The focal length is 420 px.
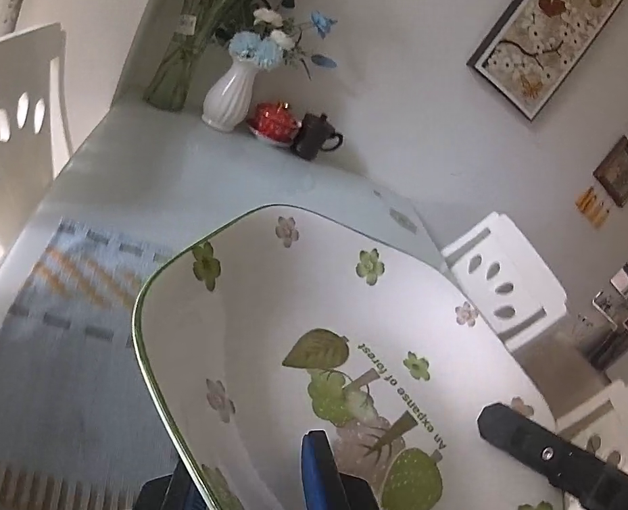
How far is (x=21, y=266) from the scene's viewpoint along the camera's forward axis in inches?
12.75

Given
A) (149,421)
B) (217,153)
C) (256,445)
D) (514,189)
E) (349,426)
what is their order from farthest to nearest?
(514,189), (217,153), (149,421), (349,426), (256,445)

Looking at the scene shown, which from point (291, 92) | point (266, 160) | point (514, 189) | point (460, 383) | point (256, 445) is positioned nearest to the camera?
point (256, 445)

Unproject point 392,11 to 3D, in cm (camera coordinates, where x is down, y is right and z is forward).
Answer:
(-56.7, 19.5, 82.9)

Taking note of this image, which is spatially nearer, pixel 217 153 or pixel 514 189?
pixel 217 153

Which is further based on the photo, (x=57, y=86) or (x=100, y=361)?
(x=57, y=86)

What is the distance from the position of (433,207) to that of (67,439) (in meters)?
1.114

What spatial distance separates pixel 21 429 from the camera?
217mm

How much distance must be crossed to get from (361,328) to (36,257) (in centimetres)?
33.0

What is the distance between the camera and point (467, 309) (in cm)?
21.1

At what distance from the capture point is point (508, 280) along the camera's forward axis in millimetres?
904

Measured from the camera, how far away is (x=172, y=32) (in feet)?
2.356

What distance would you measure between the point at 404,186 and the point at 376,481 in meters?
1.050

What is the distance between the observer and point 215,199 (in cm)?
60.0

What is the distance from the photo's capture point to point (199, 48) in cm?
75.5

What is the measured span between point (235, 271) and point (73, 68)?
2.363 feet

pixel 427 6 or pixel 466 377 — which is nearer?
pixel 466 377

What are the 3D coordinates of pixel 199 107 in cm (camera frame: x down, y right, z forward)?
(-33.3, -23.8, 85.1)

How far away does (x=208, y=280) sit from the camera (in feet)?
0.462

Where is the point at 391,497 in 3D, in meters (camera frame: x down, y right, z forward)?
(0.090, 0.032, 0.137)

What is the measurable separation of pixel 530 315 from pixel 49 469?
0.885 meters

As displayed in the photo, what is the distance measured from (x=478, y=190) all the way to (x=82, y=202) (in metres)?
1.058

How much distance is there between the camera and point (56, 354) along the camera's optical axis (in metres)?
0.279
